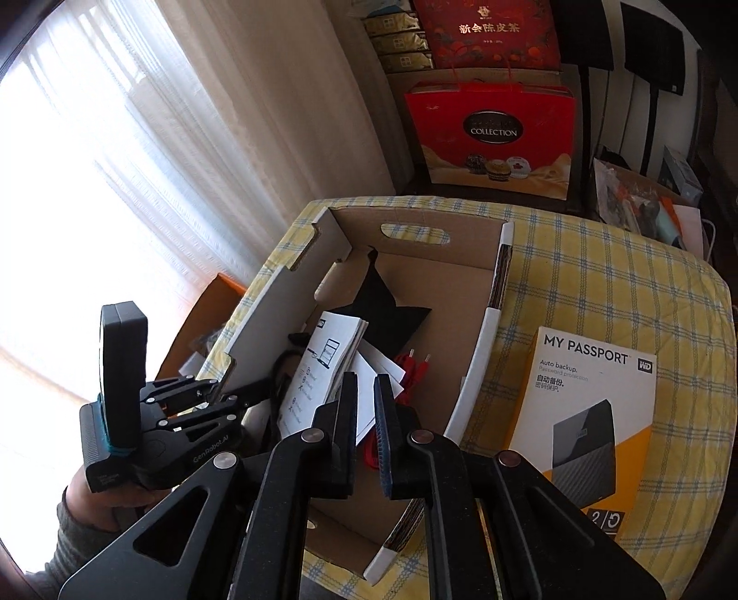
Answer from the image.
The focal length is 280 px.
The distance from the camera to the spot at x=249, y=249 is 51.7 cm.
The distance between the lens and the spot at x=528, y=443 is 12.5 cm.
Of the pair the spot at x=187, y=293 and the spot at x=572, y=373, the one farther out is the spot at x=187, y=293.
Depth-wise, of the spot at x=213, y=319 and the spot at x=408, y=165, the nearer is the spot at x=213, y=319.
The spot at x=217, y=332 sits 48.1 cm from the camera.
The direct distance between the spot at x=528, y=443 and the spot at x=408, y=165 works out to 69.8 cm.
